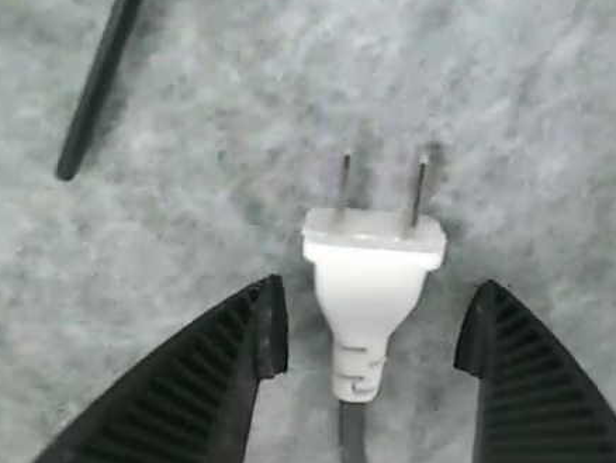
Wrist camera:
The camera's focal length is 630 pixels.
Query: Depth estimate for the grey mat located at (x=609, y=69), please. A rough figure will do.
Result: 11 centimeters
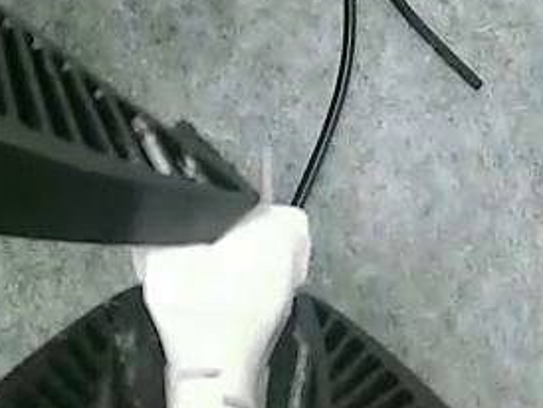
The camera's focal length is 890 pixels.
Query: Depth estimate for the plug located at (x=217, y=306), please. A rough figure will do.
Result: 12 centimeters
